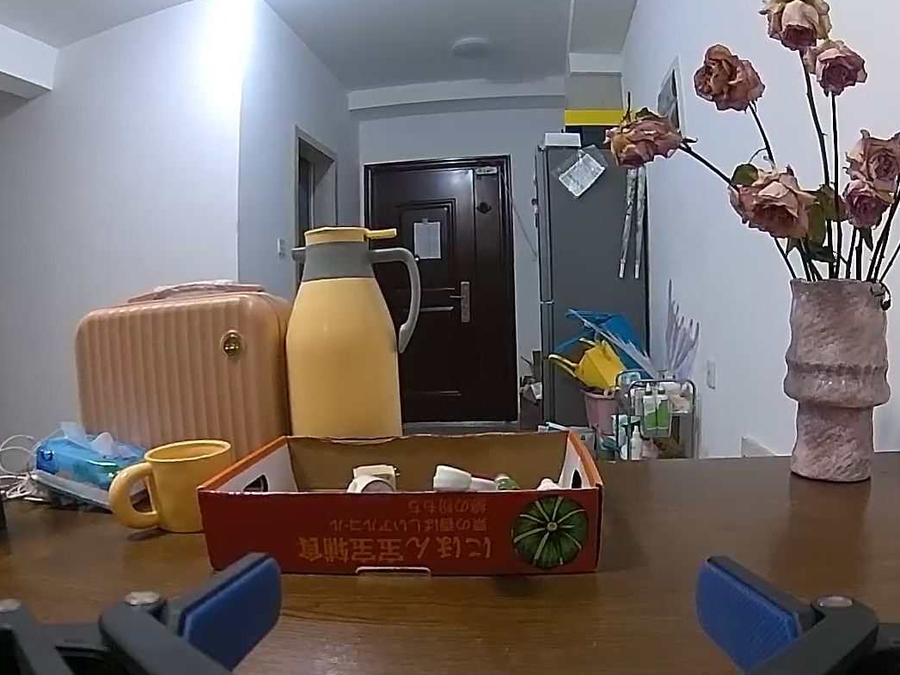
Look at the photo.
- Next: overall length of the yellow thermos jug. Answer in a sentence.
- The physical length of the yellow thermos jug comes to roughly 25.2 centimetres.
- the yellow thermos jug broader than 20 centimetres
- No.
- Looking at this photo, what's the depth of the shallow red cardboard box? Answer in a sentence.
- The range from the camera to the shallow red cardboard box is 47.9 centimetres.
